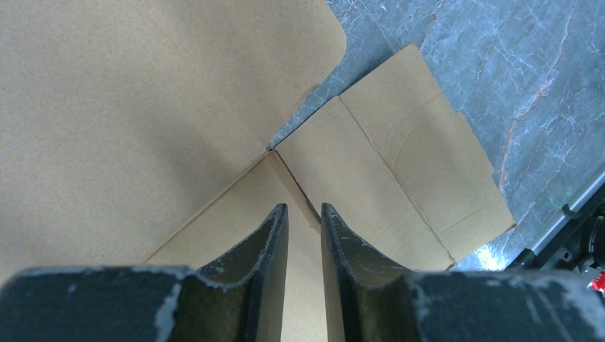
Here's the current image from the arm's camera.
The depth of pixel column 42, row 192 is 16.4 cm.
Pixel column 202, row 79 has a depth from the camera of 17.8 cm.
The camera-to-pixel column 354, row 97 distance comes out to 21.4 cm.
